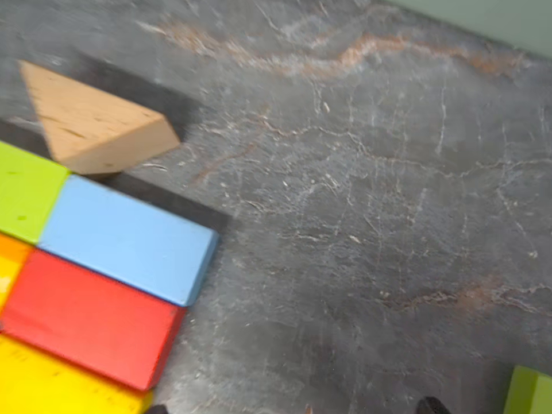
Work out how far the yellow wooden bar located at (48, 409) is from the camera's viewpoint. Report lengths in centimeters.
13.8
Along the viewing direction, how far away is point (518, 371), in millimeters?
147
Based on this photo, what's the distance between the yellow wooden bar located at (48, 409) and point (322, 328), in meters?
0.102
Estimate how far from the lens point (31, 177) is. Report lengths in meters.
0.153
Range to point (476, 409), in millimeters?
148
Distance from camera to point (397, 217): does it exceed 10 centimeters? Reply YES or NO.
YES.
